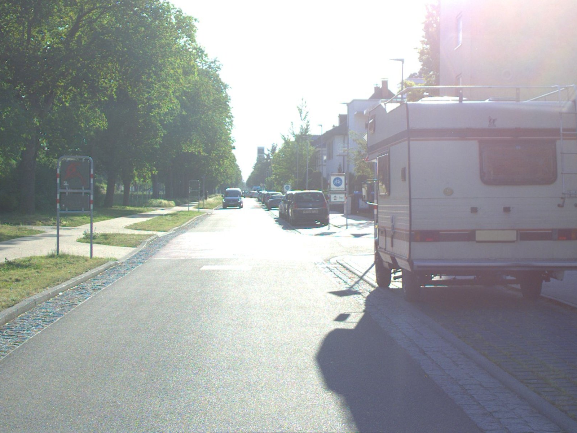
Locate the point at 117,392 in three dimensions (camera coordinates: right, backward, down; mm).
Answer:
(-1297, -9379, 1330)

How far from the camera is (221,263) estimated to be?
26002 mm

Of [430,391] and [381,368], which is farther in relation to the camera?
[381,368]

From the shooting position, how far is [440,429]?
8211 millimetres

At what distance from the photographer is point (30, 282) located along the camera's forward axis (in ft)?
63.7

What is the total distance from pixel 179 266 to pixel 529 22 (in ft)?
103

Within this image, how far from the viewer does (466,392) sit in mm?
9797

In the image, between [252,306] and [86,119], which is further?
[86,119]

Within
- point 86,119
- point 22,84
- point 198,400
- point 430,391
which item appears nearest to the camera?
point 198,400

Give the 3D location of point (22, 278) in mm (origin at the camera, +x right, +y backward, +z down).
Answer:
(-4274, -19858, 989)

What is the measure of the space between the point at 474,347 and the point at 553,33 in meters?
41.9

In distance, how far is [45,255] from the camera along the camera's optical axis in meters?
26.9

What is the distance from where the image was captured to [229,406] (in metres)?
8.82

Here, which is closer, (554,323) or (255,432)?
(255,432)

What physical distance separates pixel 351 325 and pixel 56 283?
6.67 meters

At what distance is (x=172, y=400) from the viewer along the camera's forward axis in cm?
896

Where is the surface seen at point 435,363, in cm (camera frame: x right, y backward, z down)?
(135, -1138, 135)

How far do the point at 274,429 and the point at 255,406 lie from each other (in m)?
0.75

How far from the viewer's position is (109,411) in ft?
28.5

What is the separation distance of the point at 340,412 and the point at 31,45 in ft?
122

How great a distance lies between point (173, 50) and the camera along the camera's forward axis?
1921 inches

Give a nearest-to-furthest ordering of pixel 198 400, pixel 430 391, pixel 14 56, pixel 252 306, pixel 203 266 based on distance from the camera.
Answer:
pixel 198 400 → pixel 430 391 → pixel 252 306 → pixel 203 266 → pixel 14 56

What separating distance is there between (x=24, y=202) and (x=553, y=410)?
4750cm
